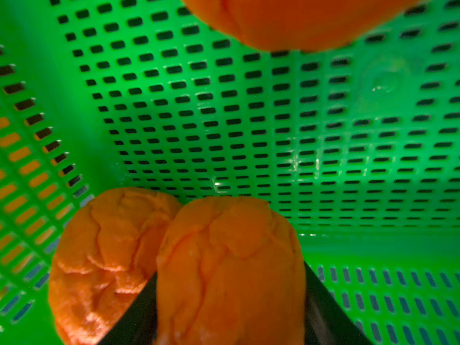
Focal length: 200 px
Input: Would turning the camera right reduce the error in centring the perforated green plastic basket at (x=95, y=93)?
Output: No
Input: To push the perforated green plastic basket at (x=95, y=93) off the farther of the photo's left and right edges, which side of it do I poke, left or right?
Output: Left
